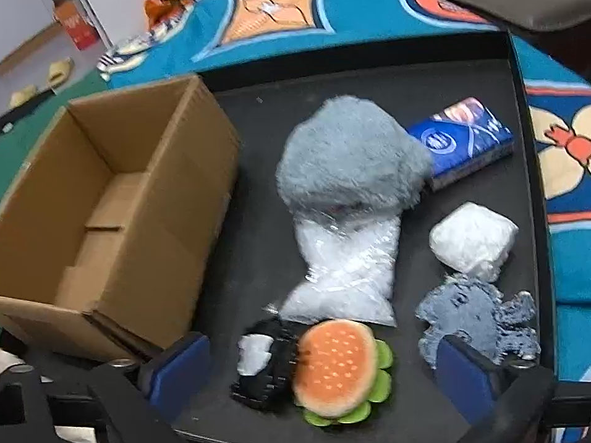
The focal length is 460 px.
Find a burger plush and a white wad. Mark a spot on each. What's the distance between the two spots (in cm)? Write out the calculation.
Burger plush: pixel (340, 372), depth ≈ 23.4 cm
White wad: pixel (473, 239), depth ≈ 25.9 cm
Offset in the image plane ≈ 10.4 cm
Depth offset = 25.9 - 23.4 = 2.5 cm
Straight-line distance = sqrt(offset in the image plane^2 + depth offset^2) = sqrt(10.4^2 + 2.5^2) = 10.7 cm
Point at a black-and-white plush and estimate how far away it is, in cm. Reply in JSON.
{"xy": [257, 366], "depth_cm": 25.1}
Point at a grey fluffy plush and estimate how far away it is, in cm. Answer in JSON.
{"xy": [350, 162], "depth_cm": 27.2}
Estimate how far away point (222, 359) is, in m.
0.289
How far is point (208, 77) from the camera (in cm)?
45.2
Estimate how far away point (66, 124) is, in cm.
36.8
